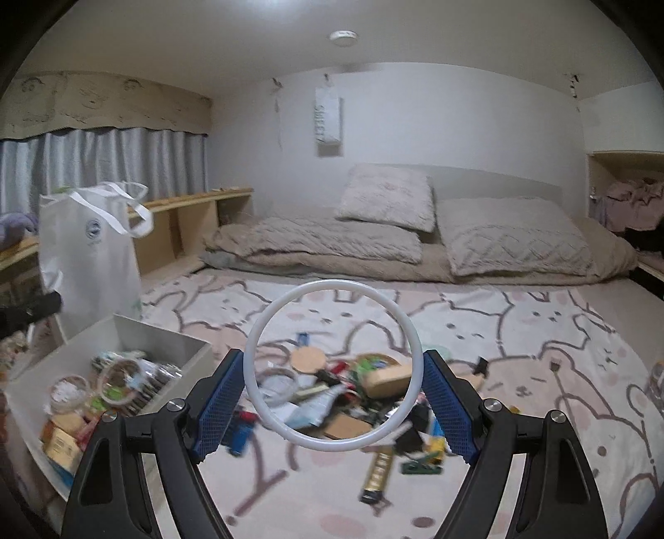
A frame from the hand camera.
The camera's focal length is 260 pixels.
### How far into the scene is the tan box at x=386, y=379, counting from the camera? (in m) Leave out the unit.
0.330

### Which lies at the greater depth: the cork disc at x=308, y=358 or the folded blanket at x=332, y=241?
folded blanket

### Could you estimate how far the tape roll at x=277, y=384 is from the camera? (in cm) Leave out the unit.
40.3

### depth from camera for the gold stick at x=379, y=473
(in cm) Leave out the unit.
23.4

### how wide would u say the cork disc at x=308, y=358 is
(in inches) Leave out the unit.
2.6

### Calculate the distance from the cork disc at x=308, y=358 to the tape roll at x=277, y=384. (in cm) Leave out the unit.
7.9

